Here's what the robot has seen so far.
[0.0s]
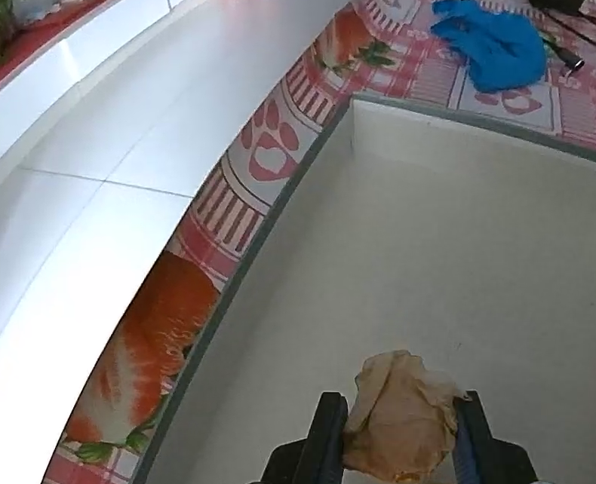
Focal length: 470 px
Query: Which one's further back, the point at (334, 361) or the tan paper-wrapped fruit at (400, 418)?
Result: the point at (334, 361)
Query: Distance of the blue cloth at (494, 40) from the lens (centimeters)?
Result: 31.6 cm
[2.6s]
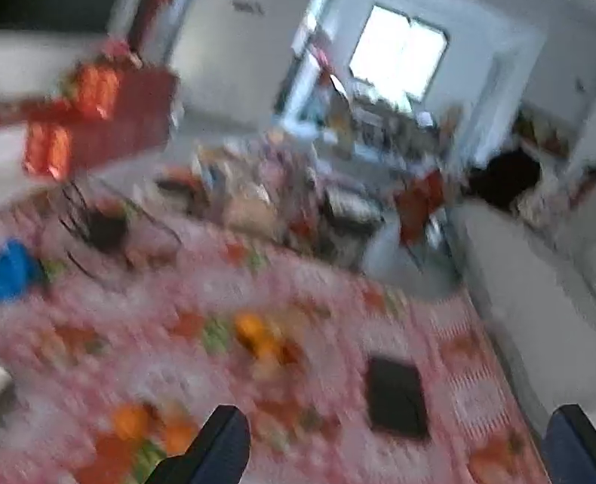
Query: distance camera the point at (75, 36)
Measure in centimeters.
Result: 247.7 cm
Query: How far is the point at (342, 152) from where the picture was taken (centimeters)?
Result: 515.1 cm
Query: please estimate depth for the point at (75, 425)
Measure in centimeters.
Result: 37.5 cm
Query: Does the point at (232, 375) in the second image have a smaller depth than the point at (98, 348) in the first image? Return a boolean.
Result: true
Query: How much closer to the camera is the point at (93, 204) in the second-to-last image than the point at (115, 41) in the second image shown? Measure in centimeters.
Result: 180.0 cm
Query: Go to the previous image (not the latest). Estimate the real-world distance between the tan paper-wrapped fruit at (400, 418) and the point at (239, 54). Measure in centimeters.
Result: 162.5 cm
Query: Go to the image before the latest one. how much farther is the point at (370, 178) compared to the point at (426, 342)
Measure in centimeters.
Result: 6.3 cm
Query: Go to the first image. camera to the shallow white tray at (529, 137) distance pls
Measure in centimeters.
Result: 20.3 cm
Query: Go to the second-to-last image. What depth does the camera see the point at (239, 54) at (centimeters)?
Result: 154.3 cm
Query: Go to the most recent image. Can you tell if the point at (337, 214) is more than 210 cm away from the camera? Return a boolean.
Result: false
